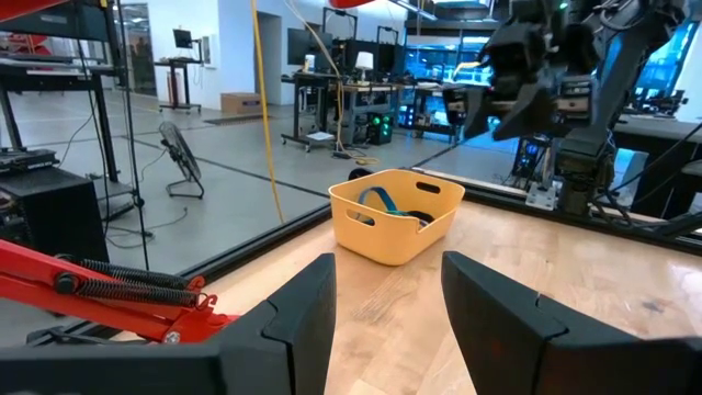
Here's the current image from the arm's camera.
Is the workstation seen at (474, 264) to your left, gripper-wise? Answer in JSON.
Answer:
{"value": false}
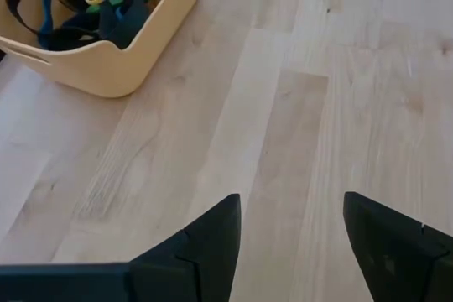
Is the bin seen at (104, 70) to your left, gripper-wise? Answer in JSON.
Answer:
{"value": true}
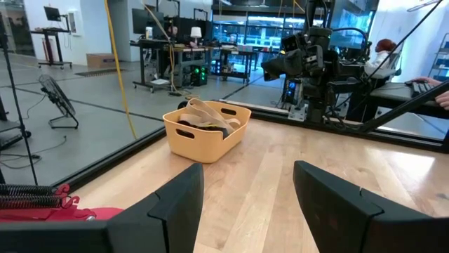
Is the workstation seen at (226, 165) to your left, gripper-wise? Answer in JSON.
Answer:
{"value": true}
